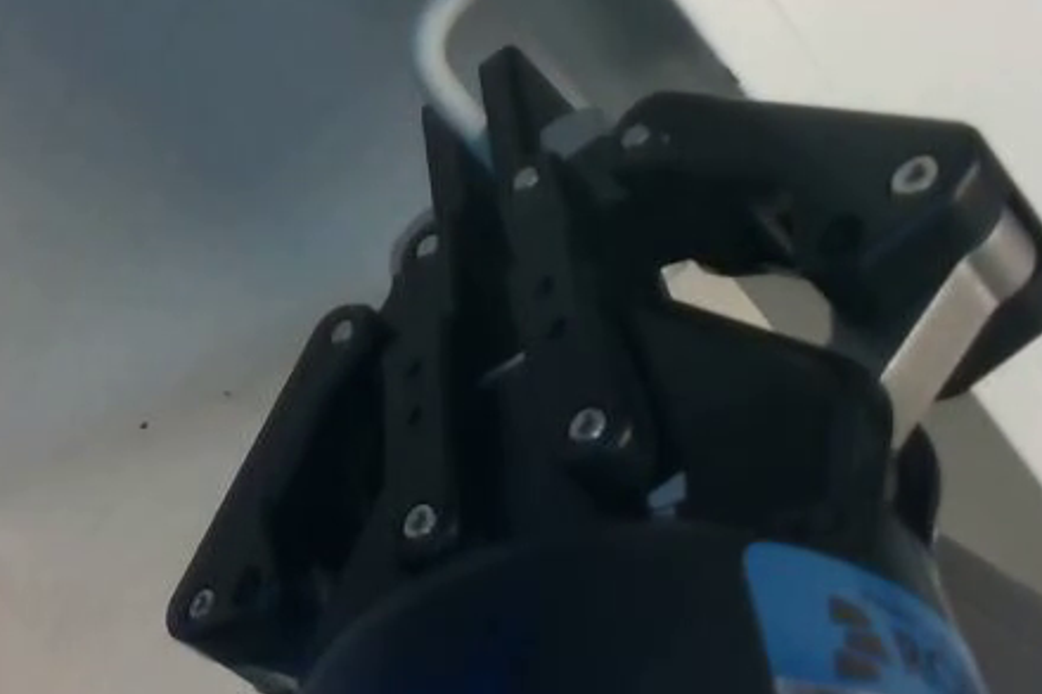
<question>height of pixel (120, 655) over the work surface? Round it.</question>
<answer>It's 0 cm up.</answer>
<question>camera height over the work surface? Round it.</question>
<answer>The camera is at 51 cm.</answer>
